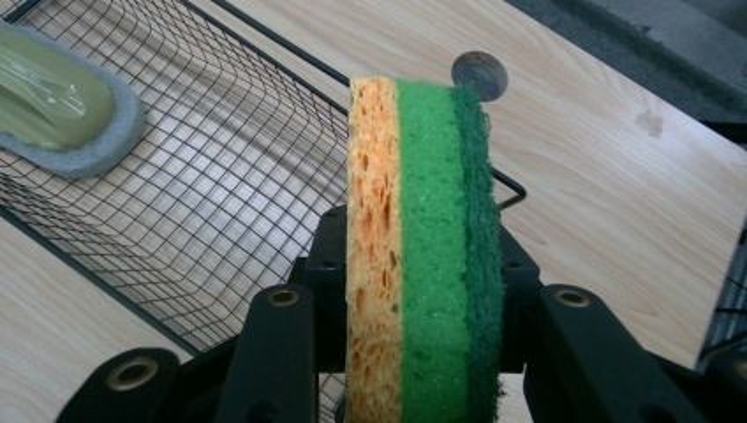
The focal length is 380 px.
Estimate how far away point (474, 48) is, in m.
0.332
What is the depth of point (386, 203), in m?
0.072
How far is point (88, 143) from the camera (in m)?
0.248
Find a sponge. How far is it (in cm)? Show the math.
Location: (73, 115)
Edges: (28, 158), (82, 59)
Size in pixels = √((82 - 28)² + (158 - 59)²) = 113 px
Physical size ≈ 7.5 cm
Depth = focal length × physical size / size in pixels = 380 × 7.5 / 113 = 25.2 cm
